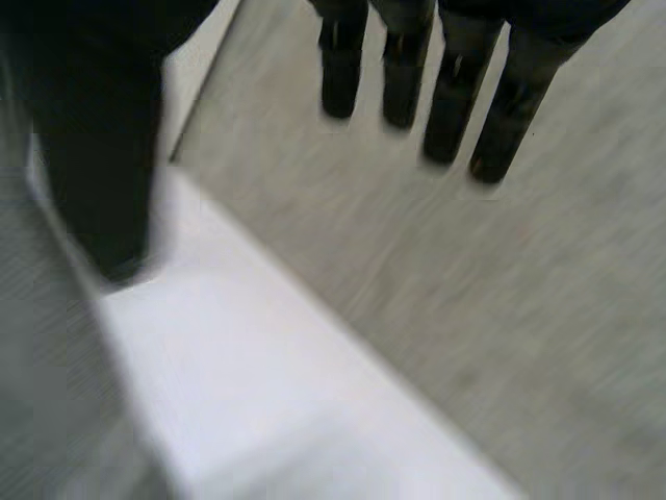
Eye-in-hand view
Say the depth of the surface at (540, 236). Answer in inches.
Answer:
around 21.2 in
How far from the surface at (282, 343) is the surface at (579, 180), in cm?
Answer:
around 45.2 cm
